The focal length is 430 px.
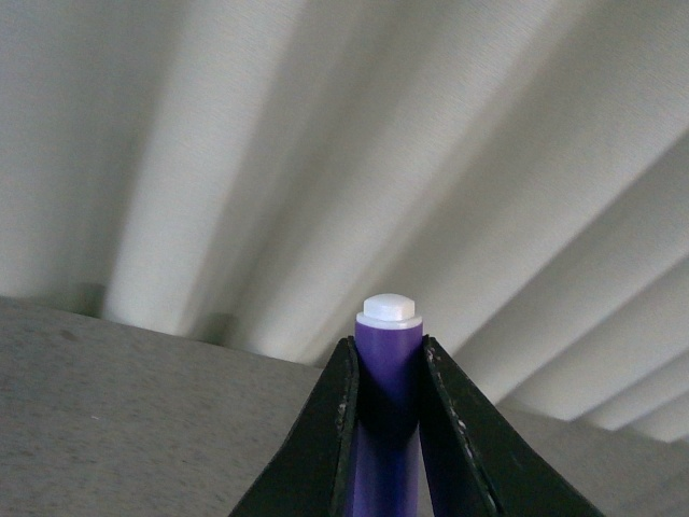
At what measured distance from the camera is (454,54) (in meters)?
0.296

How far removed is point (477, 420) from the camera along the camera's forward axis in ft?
0.234

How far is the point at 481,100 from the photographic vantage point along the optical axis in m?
0.307

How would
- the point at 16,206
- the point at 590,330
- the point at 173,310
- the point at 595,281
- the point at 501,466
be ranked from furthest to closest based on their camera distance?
1. the point at 590,330
2. the point at 595,281
3. the point at 173,310
4. the point at 16,206
5. the point at 501,466

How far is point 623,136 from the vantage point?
34.5 cm

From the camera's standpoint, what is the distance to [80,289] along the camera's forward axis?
425mm

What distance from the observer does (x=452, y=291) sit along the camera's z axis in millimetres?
459

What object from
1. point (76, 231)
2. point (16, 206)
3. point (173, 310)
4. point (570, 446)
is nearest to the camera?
point (16, 206)

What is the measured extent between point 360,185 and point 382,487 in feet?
0.979

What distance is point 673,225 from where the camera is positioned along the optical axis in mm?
420

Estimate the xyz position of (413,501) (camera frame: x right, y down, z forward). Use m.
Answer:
(0.016, 0.054, 0.098)

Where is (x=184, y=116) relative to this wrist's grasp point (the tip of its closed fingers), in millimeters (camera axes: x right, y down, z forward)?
(-121, -125, 199)

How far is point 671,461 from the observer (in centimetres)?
74.9

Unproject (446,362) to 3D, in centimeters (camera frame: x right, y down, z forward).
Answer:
(2.1, 2.0, 8.8)

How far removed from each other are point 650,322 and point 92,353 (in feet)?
2.049

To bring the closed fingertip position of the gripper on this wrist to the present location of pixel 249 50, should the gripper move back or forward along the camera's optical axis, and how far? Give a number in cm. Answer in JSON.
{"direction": "forward", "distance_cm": 16.6}

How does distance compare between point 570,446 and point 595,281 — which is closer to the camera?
point 595,281

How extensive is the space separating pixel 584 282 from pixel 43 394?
1.728ft

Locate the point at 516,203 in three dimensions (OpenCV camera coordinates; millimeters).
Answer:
(160, -58, 399)

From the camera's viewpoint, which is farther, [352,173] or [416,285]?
[416,285]

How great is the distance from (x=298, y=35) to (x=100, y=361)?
1.044 ft

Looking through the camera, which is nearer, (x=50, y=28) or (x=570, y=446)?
(x=50, y=28)

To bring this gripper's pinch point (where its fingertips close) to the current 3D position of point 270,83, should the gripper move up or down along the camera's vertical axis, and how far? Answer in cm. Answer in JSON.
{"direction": "up", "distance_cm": 14.0}

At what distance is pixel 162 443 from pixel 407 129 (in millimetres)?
323

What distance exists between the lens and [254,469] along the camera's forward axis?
0.376 metres

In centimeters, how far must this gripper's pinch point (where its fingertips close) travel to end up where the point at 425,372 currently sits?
1.7
